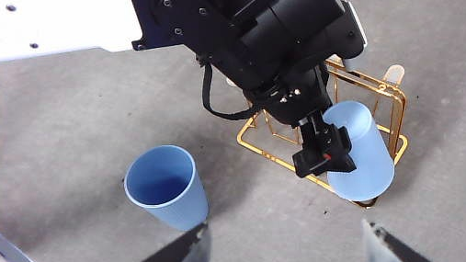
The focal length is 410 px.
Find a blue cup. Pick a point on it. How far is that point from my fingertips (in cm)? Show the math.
Where the fingertips would meet: pixel (293, 233), depth ~ 13.4 cm
Blue cup: pixel (163, 184), depth ~ 55.0 cm
Ahead = object depth - fingertip depth = 55.0 - 13.4 = 41.6 cm
Right of the fingertips ~ -17.3 cm
Down from the fingertips ~ 1.6 cm
Distance = sqrt(ahead**2 + right**2 + down**2) = sqrt(41.6**2 + (-17.3)**2 + 1.6**2) = 45.1 cm
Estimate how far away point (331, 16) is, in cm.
29.9
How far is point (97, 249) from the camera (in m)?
0.553
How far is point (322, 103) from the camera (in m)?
0.381
